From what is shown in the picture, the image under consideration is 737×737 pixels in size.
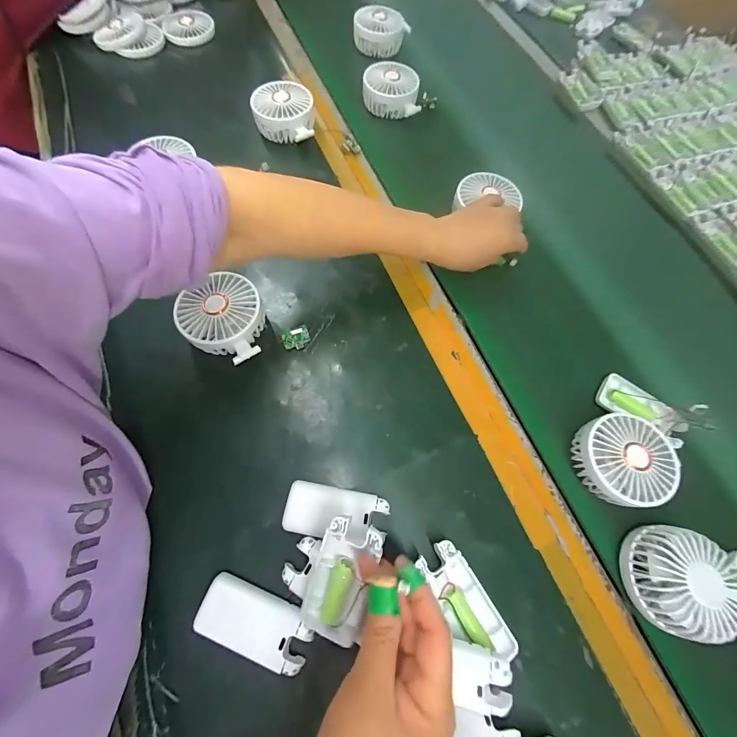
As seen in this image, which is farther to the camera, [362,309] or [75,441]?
[362,309]

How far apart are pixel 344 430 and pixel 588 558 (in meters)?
0.260

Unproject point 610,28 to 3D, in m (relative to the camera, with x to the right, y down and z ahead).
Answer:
(0.462, -0.648, 0.652)

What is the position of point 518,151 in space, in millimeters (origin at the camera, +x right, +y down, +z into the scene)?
(262, -380, 599)

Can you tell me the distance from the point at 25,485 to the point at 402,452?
0.279 m

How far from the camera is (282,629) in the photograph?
27.4 cm

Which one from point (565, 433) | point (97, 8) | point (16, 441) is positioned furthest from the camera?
point (97, 8)

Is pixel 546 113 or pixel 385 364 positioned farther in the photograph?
pixel 546 113

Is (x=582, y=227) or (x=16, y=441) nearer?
(x=16, y=441)

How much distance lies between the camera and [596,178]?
538mm

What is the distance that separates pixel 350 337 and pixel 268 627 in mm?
280

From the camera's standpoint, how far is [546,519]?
1.086ft

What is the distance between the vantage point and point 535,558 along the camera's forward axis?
31.6 cm

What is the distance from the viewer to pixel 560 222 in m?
0.547

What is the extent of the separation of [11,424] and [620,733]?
1.593 feet

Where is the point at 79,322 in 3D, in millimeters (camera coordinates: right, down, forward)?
(-185, -30, 219)

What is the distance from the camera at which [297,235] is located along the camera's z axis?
31.0cm

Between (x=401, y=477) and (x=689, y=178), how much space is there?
0.619 m

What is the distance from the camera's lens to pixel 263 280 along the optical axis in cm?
41.9

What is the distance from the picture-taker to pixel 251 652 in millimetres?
272

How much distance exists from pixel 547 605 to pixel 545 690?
0.194ft

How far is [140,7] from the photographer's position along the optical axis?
58.2 cm

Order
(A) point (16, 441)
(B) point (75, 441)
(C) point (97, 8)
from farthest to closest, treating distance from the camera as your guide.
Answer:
1. (C) point (97, 8)
2. (B) point (75, 441)
3. (A) point (16, 441)
